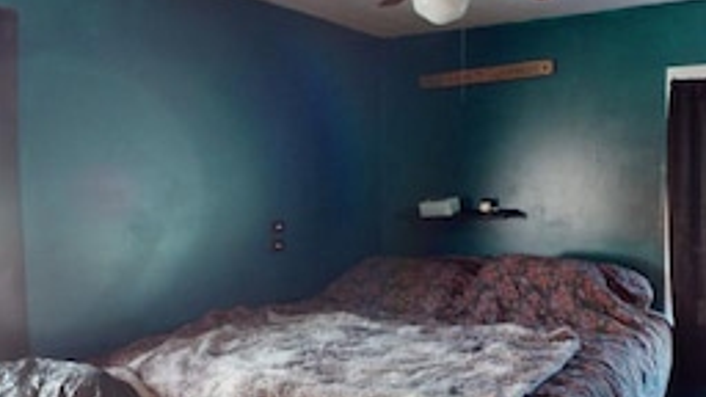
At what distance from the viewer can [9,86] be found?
2.68m

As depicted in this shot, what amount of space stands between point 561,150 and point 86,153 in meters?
2.53

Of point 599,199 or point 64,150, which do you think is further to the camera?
point 599,199

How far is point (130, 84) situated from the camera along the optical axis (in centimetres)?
309

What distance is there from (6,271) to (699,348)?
3251mm

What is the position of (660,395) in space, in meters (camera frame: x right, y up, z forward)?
(1.47, -0.92, 2.78)

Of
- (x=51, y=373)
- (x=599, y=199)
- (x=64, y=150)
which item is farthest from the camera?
(x=599, y=199)

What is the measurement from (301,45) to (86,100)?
1.41m

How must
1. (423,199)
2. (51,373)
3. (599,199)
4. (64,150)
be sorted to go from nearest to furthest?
(51,373) → (64,150) → (599,199) → (423,199)

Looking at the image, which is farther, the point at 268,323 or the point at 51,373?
the point at 268,323

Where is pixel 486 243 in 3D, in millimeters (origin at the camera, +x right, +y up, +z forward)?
(923, -293, 4047)

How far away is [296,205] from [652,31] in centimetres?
235

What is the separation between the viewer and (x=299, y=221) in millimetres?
3983

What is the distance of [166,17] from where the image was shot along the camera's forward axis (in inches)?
127

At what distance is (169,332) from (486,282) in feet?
5.40

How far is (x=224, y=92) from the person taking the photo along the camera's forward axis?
11.5ft

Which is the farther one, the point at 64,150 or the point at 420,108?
the point at 420,108

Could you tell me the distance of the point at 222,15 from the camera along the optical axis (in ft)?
11.4

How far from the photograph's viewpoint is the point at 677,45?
3235 mm

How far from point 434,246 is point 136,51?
2227 mm

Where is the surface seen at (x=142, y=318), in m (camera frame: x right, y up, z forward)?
(-0.94, -0.55, 3.17)

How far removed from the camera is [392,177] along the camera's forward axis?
4481 millimetres

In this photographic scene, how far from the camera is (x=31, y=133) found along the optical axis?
2778 mm
